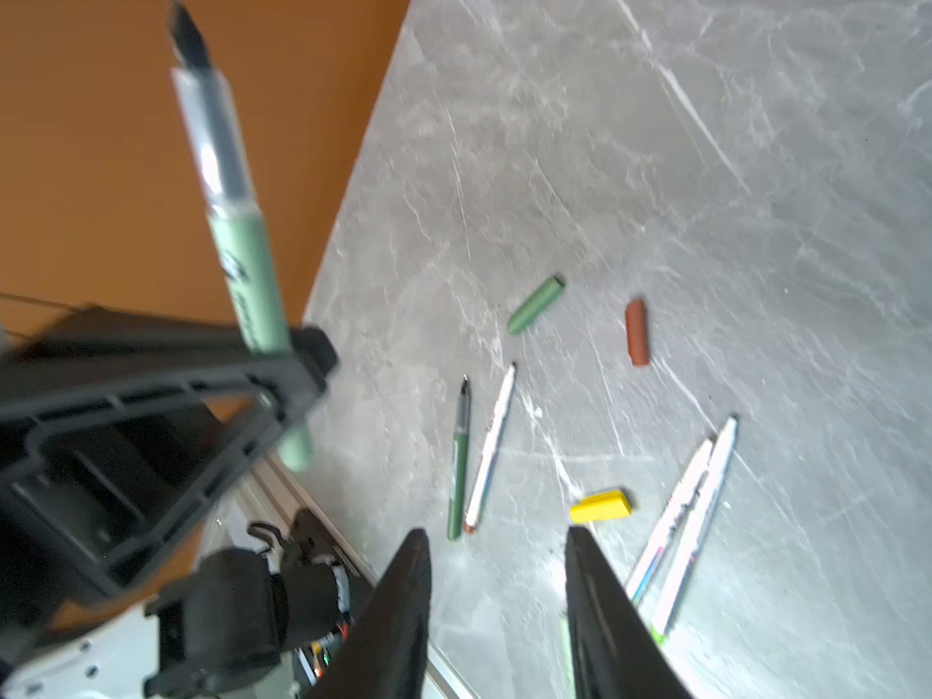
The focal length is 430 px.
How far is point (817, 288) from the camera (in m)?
0.24
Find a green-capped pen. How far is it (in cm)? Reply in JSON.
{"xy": [462, 405], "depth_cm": 37.7}
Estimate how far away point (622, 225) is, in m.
0.33
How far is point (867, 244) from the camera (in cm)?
23.5
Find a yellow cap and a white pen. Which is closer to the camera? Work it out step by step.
Yellow cap: pixel (607, 505), depth ≈ 27.9 cm
White pen: pixel (509, 378), depth ≈ 35.3 cm
Compare the depths: 27.9 < 35.3
Answer: yellow cap
